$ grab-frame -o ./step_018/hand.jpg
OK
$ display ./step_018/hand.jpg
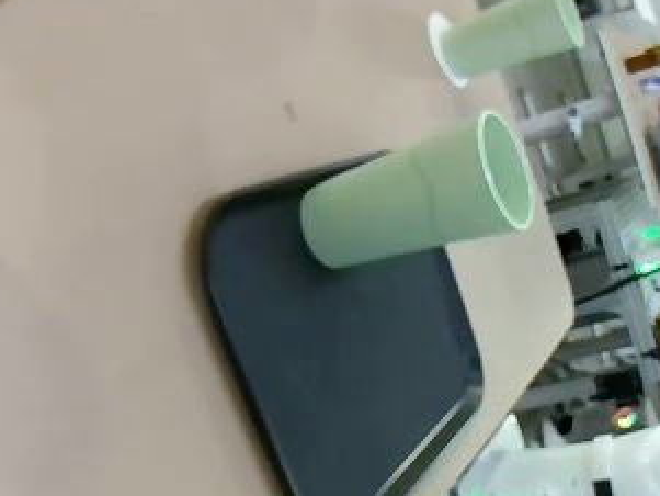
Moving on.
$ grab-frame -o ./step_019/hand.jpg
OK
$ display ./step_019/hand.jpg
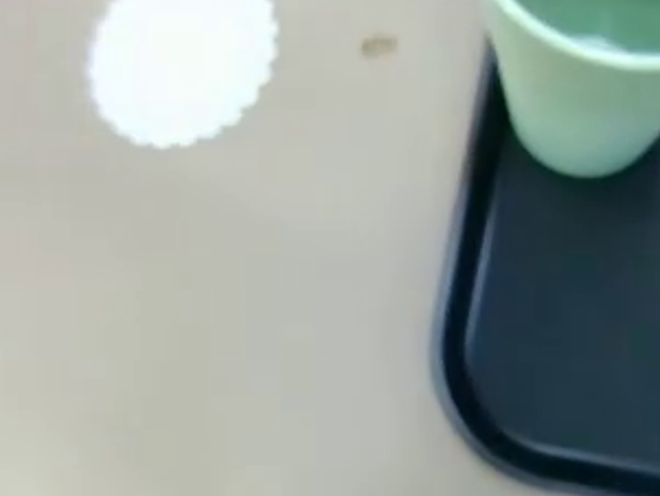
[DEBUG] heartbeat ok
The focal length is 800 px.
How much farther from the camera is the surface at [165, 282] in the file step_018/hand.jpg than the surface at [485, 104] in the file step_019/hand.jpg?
14.3cm.
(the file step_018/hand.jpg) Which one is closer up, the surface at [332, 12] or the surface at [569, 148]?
The surface at [332, 12].
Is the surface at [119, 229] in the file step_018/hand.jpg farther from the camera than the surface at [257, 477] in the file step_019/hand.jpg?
Yes.
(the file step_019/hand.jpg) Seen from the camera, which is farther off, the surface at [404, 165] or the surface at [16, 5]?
The surface at [16, 5].
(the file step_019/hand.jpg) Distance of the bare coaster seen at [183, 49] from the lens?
38.5cm.
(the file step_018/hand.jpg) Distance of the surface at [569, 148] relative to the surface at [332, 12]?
303.5cm.
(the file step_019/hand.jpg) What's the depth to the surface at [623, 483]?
30.9cm.
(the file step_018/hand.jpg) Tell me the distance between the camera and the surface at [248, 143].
58.5cm.
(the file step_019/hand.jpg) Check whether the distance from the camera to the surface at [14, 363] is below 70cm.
Yes.
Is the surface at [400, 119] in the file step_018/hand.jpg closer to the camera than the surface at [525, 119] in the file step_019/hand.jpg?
No.
